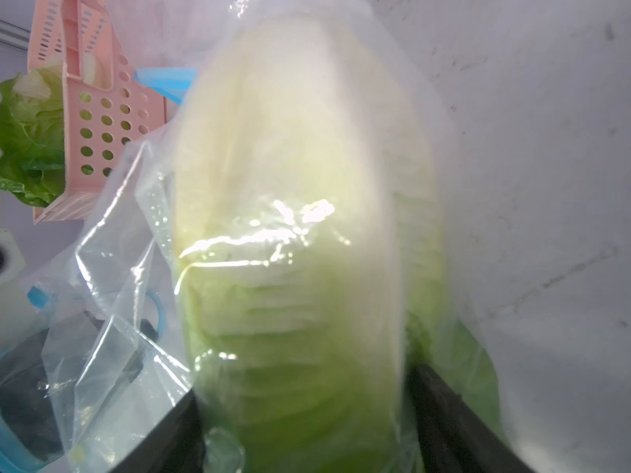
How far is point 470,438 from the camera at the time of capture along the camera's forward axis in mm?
64

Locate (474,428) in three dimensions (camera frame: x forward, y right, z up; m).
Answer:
(0.066, 0.039, -0.044)

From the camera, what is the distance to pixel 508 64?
94mm

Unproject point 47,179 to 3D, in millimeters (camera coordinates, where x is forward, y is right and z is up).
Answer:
(291, -296, 59)

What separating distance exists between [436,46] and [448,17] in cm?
1.0

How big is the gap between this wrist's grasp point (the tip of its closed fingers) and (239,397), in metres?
0.04

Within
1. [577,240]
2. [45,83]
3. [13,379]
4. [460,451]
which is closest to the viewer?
[460,451]

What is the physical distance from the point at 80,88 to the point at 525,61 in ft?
1.03

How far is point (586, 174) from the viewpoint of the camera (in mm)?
84

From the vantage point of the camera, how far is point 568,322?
0.09 m

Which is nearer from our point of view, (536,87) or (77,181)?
(536,87)

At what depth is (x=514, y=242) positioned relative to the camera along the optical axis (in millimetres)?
97

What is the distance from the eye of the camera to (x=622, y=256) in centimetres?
8.0

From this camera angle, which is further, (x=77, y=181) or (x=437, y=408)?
(x=77, y=181)

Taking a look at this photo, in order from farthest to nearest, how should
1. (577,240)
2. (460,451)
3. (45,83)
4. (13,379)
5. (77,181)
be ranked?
(45,83) > (77,181) > (13,379) > (577,240) > (460,451)

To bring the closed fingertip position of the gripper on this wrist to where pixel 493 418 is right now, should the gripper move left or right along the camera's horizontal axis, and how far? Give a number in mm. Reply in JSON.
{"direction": "right", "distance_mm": 67}

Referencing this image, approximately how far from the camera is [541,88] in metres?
0.09

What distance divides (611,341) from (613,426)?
2.5cm

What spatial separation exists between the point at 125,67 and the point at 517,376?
364 millimetres

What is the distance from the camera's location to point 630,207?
0.258 ft

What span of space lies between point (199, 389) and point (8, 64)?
0.83m

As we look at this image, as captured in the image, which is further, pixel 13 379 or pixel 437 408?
pixel 13 379

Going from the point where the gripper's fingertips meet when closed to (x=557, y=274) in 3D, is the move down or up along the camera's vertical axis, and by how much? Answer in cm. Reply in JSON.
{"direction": "up", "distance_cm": 3.7}

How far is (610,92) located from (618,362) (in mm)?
78

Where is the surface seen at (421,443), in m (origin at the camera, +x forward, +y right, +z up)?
(0.083, 0.033, -0.060)

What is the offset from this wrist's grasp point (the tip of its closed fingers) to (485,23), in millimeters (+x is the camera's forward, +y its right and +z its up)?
(2, 63, 123)

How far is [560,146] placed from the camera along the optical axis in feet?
0.29
